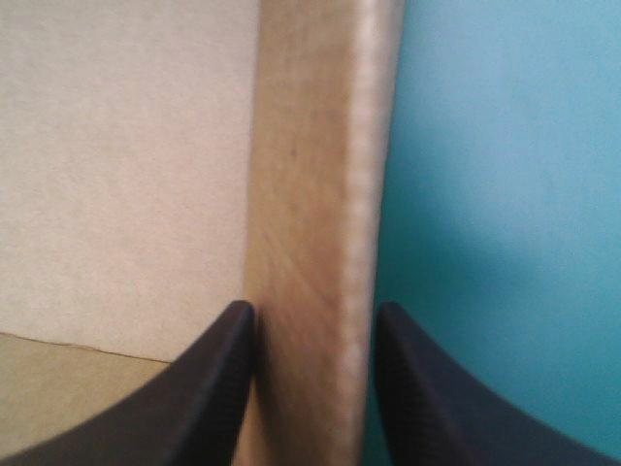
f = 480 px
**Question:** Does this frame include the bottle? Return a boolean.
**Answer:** False

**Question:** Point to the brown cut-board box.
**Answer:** <125, 176>

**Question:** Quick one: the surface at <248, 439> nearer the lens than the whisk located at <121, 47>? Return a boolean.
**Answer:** Whisk not visible

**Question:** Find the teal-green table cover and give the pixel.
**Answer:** <505, 195>

